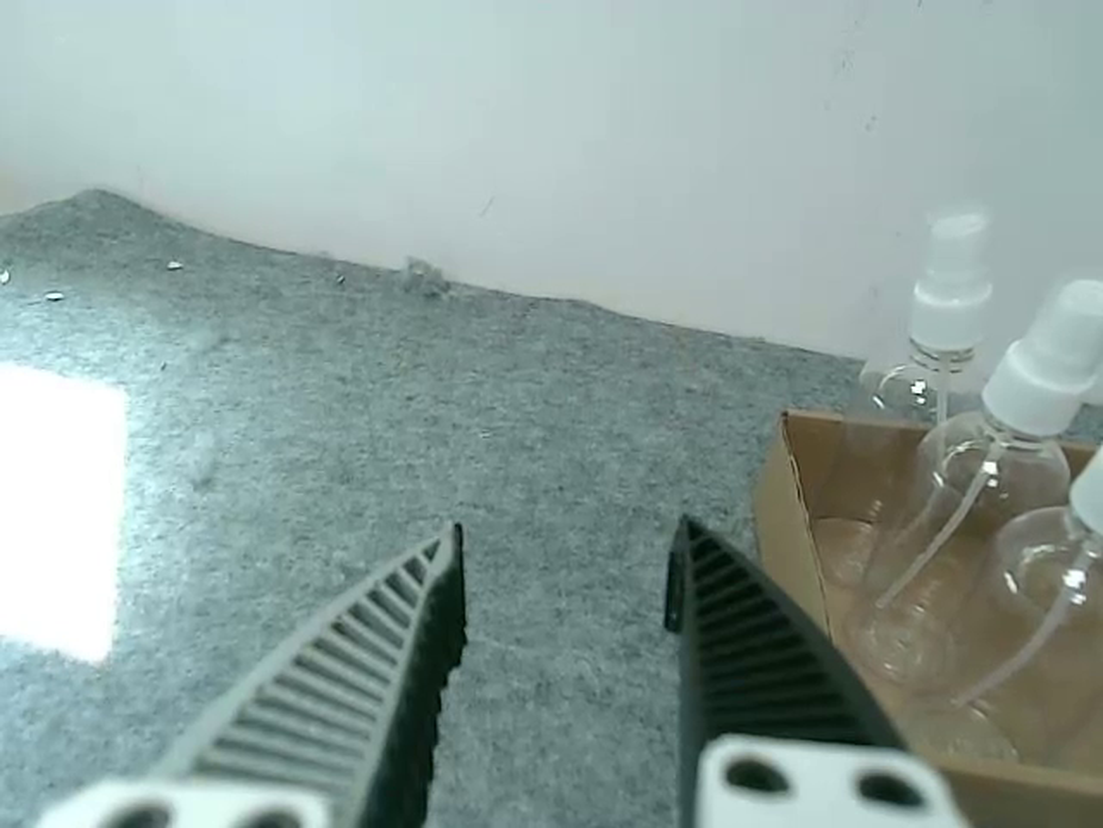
Taking depth into account, the cardboard box at (1002,794) and the bottle at (905,388) are 12.5 centimeters apart.
A grasp on the spray top fitted at (952,294) requires a jaw opening of about 2.1 centimeters.
In this photo, of the cardboard box at (1002,794) and the bottle at (905,388), the one closer to the camera is the cardboard box.
The longest side of the spray top fitted at (952,294) is approximately 4.4 centimeters.
